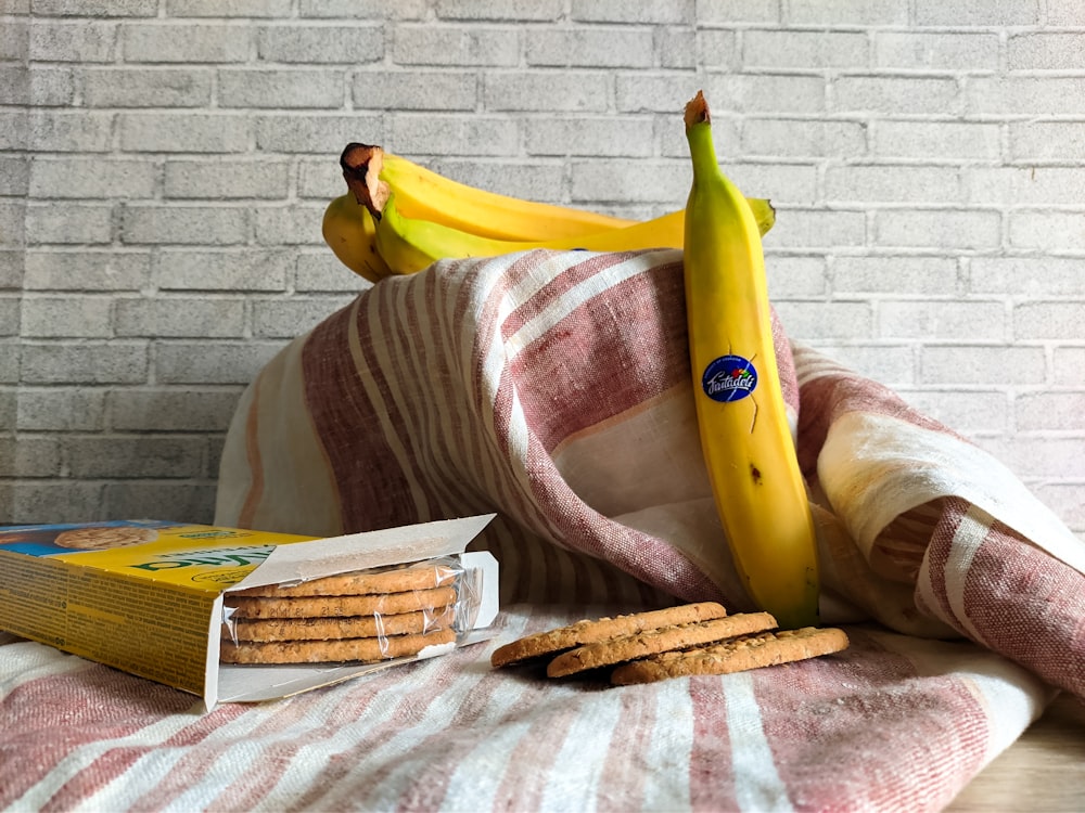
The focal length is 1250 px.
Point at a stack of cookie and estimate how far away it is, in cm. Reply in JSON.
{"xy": [669, 644], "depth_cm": 37.1}
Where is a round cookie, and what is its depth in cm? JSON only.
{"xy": [599, 632], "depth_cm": 37.5}
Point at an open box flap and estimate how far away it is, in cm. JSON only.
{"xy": [364, 551], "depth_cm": 36.8}
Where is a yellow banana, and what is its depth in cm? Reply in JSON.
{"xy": [744, 391], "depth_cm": 45.6}
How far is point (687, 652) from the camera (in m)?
0.380
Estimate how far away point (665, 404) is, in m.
0.482
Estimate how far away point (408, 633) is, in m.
0.387
